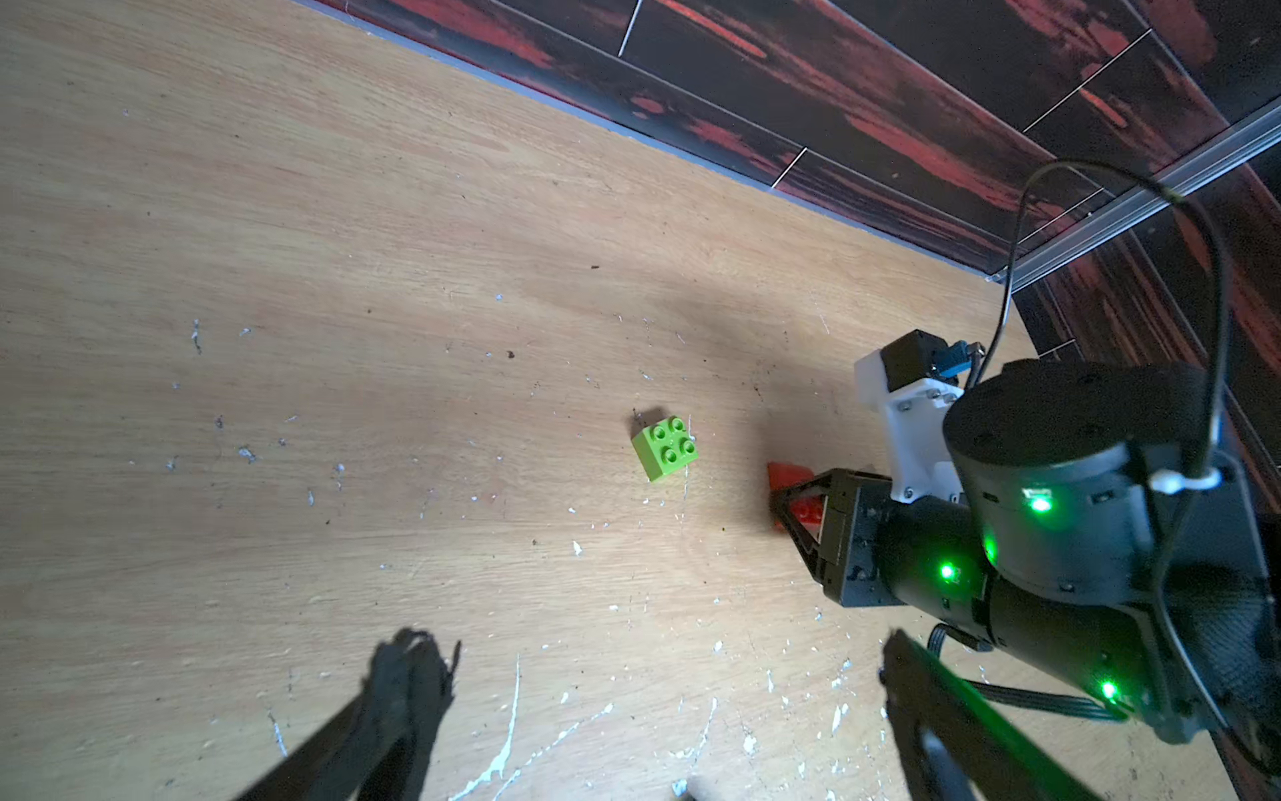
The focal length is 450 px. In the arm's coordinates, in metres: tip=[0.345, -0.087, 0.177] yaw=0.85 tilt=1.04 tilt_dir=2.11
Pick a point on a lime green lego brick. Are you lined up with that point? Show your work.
Lime green lego brick: at (664, 443)
Where the gripper would land if lowered straight down: (499, 664)
Error right in the picture ≈ 0.084 m
Error up in the picture ≈ 0.121 m
Picture right, in the arm's axes = (cos(yaw), sin(yaw)) = (cos(0.85), sin(0.85)) = (0.660, 0.751)
Picture up, in the arm's axes = (-sin(yaw), cos(yaw)) = (-0.751, 0.660)
Move = error right * picture right + error up * picture up = 0.084 * (0.660, 0.751) + 0.121 * (-0.751, 0.660) = (-0.035, 0.143) m
Goal = tip + move = (0.345, -0.087) + (-0.035, 0.143) = (0.310, 0.056) m
Length of the move = sqrt((-0.035)^2 + 0.143^2) = 0.147 m
Lined up (within 0.02 m)? 0.147 >= 0.02, so no
